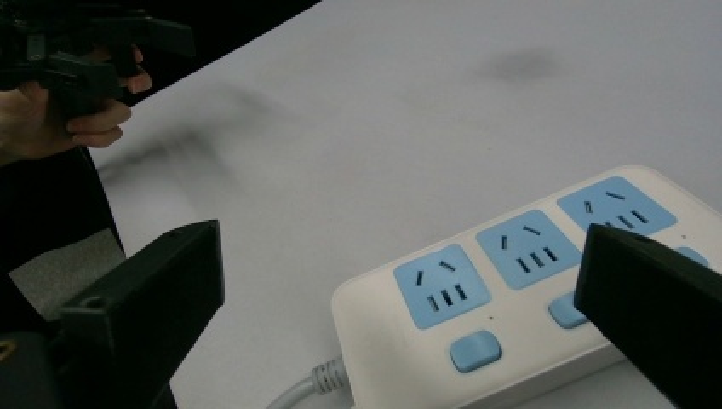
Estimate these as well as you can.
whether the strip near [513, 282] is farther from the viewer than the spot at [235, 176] No
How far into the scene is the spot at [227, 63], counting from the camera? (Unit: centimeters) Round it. The camera is separated from the spot at [227, 63] by 54 cm.
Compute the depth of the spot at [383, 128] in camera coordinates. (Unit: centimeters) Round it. Seen from the camera, the spot at [383, 128] lies at a depth of 31 cm.
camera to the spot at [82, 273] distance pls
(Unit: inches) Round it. The range from the camera to the spot at [82, 273] is 56 in.
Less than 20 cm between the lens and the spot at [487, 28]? No
